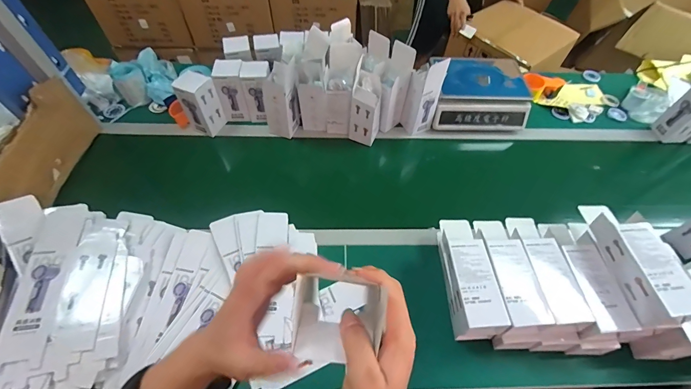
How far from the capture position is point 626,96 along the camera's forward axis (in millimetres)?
1070

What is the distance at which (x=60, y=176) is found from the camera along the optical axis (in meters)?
0.834

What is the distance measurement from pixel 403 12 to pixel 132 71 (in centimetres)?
205.2

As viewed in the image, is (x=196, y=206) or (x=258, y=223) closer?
(x=258, y=223)

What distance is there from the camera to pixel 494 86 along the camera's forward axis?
961mm

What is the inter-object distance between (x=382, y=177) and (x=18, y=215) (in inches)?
35.21

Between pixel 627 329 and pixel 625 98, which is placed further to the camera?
pixel 625 98

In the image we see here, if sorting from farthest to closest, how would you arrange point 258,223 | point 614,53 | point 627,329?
point 614,53
point 258,223
point 627,329

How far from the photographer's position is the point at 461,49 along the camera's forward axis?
137.8 centimetres

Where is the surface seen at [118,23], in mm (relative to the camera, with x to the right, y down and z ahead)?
(-988, -745, 1430)

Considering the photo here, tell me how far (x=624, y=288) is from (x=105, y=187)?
122.3 centimetres

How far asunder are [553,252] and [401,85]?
536 mm

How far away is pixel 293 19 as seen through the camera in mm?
1460

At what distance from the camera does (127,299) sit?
0.639m

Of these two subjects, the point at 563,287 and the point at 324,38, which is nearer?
the point at 563,287

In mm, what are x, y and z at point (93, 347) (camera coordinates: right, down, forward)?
(-433, 263, 579)

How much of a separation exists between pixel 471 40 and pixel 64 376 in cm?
157.3

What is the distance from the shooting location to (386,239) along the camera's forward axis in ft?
2.623

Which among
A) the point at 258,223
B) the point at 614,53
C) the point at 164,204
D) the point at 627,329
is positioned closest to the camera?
the point at 627,329

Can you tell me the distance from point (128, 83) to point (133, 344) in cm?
73.7

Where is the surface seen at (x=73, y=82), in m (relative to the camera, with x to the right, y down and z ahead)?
(-0.750, -0.311, 0.914)

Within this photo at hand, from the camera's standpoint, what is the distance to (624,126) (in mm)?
1026

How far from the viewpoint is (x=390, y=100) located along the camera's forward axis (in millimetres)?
886
